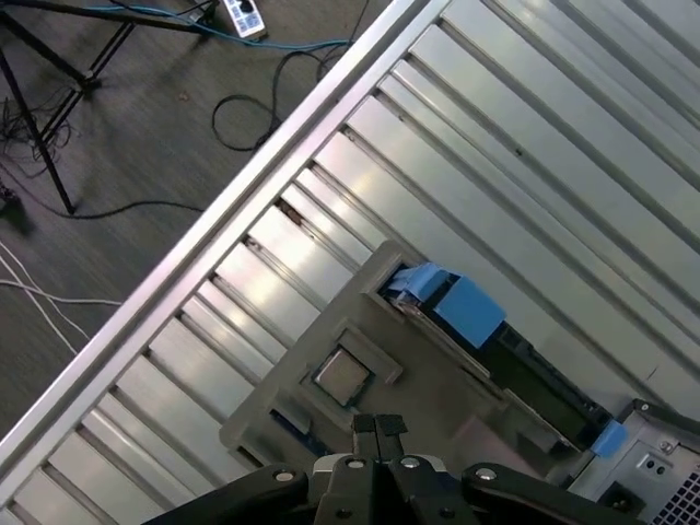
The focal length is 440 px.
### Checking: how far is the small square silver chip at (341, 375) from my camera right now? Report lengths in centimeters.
32.8 centimeters from the camera.

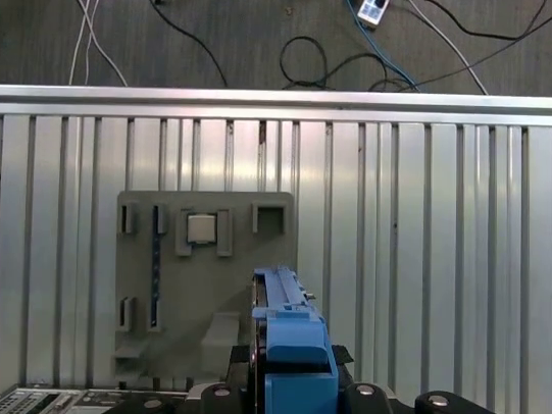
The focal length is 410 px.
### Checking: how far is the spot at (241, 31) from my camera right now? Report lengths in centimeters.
134.2 centimeters from the camera.

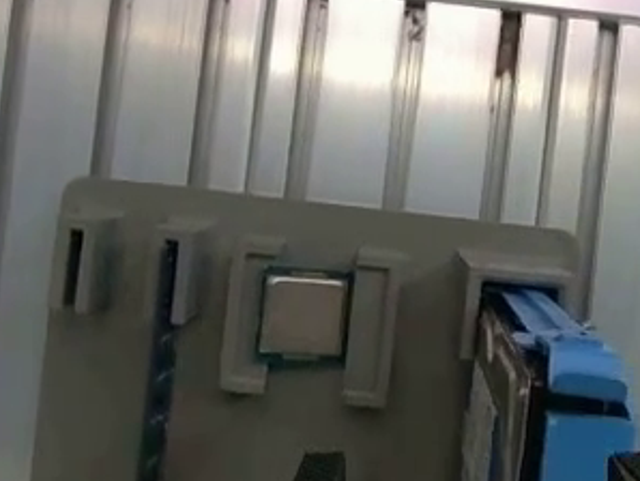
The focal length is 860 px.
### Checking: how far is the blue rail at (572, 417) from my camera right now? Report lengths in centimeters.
18.6 centimeters from the camera.

